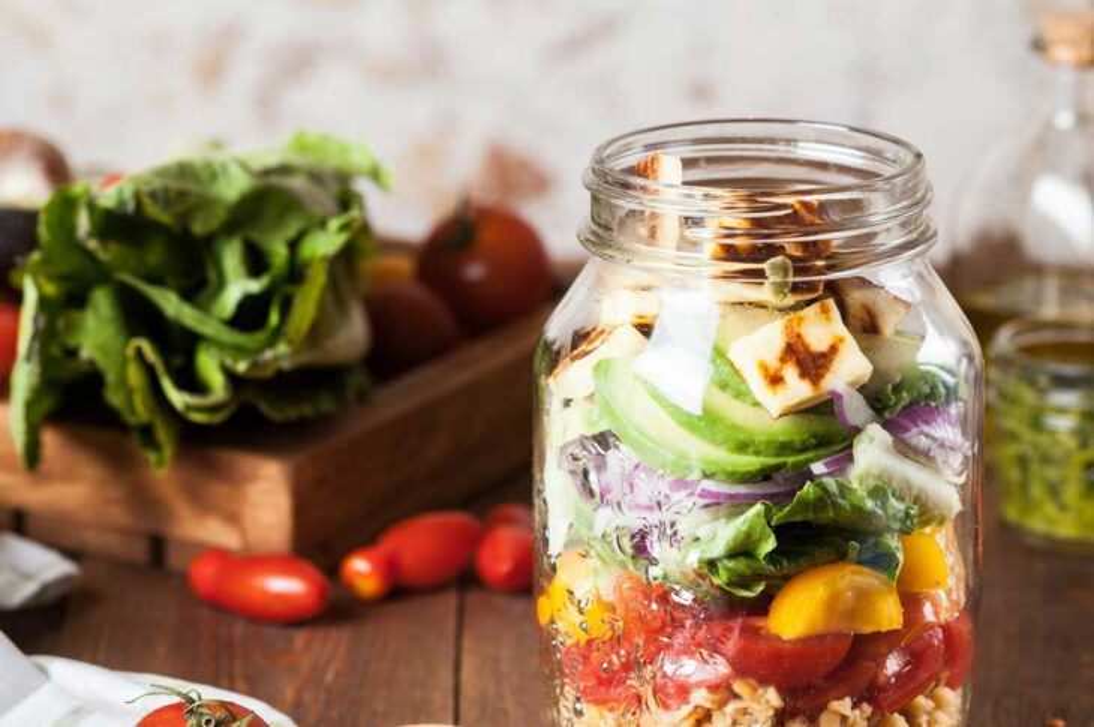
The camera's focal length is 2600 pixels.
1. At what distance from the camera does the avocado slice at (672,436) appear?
57.3 centimeters
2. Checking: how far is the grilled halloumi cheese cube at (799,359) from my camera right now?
56.3 centimeters
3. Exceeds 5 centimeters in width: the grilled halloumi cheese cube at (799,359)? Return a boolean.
false
